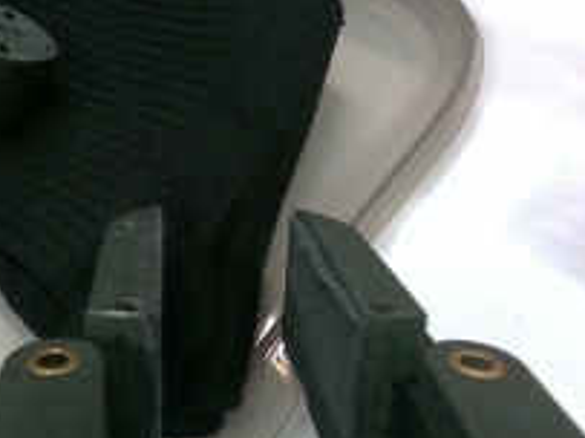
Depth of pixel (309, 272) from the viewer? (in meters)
Approximately 0.087 meters

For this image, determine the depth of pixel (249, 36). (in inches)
Approximately 5.0 inches

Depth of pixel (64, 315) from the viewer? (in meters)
Approximately 0.097 meters

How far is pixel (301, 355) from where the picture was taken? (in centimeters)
Approximately 9.2 centimeters

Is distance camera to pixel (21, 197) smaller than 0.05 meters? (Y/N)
N

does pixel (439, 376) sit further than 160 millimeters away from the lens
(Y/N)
N

